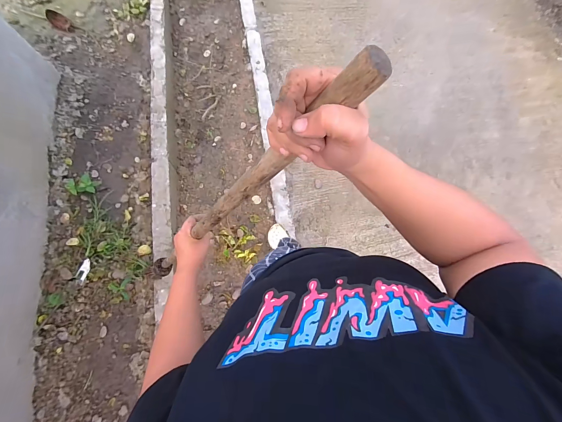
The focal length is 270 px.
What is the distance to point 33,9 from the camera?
5.677 feet

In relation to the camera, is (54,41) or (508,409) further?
(54,41)

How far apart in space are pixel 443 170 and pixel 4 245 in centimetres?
250.9

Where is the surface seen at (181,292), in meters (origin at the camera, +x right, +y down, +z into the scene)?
(-0.185, 0.153, 0.508)

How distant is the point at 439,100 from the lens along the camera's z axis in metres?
2.003

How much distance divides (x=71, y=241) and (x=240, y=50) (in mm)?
1547

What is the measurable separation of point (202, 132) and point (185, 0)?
3.753 ft

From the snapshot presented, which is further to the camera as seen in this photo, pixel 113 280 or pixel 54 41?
pixel 54 41

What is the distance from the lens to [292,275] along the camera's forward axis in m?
0.345

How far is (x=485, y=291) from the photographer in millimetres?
270

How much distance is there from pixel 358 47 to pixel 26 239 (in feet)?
7.802

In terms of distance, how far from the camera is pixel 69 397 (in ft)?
3.615

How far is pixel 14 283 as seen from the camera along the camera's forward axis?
1.077 meters

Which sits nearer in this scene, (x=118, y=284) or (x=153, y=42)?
(x=118, y=284)

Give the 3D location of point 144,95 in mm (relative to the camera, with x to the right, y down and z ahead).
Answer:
(-845, -715, 1690)

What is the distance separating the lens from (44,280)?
47.71 inches

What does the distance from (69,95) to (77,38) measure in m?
0.461

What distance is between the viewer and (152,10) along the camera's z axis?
1.824 metres

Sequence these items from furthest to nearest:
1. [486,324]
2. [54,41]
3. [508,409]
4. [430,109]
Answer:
[430,109]
[54,41]
[486,324]
[508,409]

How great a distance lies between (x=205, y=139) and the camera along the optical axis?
1675 mm

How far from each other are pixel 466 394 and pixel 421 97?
2.370 meters

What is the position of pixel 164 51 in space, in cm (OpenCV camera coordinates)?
(-73.4, -100.5, 171.6)

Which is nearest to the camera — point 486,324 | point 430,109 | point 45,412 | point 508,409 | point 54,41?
point 508,409
